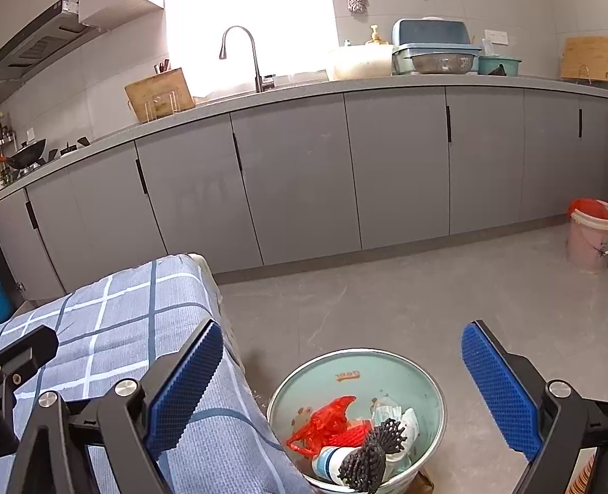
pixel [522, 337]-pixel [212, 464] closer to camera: pixel [212, 464]
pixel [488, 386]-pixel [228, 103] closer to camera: pixel [488, 386]
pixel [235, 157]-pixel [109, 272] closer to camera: pixel [235, 157]
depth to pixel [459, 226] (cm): 129.3
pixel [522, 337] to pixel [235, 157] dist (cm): 119.1
